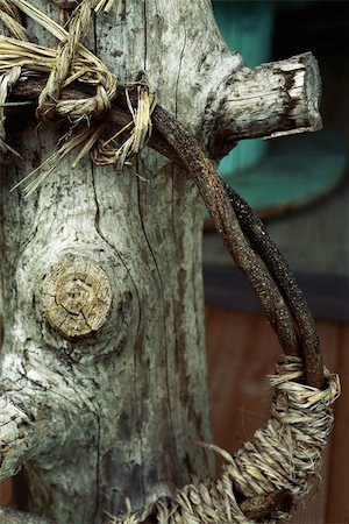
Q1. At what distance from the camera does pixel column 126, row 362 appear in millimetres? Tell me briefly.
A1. About 688 millimeters.

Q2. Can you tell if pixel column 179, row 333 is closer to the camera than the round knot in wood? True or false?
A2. false

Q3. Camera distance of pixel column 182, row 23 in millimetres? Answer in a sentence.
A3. It's 637 millimeters away.

